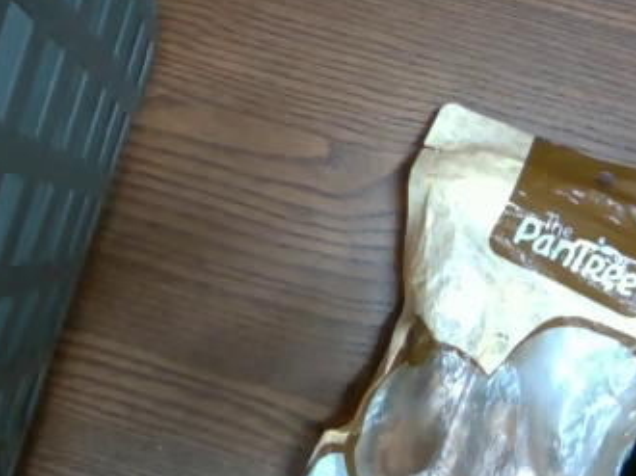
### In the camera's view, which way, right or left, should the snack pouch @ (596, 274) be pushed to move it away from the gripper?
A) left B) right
B

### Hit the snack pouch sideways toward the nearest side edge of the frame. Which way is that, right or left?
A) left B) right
B

